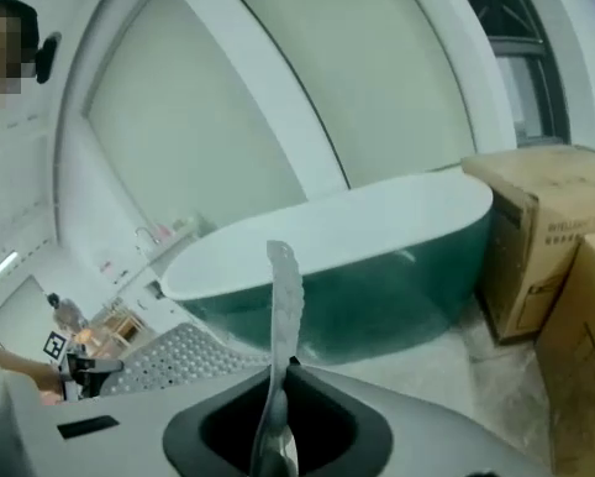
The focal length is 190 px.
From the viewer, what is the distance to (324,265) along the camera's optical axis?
421 mm

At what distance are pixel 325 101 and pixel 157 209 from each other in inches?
63.50

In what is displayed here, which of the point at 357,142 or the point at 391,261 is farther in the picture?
the point at 357,142

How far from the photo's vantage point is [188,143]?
1170 millimetres

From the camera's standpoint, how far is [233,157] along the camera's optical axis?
1.166m

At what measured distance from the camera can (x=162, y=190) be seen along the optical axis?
1389 millimetres

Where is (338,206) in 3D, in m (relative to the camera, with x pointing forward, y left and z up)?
(0.873, -0.193, 0.149)

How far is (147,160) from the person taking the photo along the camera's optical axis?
4.183ft

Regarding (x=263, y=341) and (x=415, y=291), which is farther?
(x=263, y=341)

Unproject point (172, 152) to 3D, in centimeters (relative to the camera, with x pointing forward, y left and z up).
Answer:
(121.6, 93.0, 68.6)

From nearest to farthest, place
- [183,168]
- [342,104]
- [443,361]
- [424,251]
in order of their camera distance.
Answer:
1. [424,251]
2. [443,361]
3. [342,104]
4. [183,168]

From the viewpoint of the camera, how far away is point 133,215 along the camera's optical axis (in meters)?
1.476

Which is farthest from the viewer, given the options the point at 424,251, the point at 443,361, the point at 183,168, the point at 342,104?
the point at 183,168

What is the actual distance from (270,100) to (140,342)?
124.94 inches

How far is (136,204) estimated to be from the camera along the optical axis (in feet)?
4.986

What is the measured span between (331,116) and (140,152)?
5.035 ft

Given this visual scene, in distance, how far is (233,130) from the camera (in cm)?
108.6

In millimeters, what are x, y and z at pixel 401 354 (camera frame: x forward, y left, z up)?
(602, -425, -441)

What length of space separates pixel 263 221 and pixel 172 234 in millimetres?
702

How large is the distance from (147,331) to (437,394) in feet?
10.607

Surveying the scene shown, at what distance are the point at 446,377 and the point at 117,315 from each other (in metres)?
3.530

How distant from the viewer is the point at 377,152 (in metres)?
1.041

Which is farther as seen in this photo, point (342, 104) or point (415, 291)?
point (342, 104)
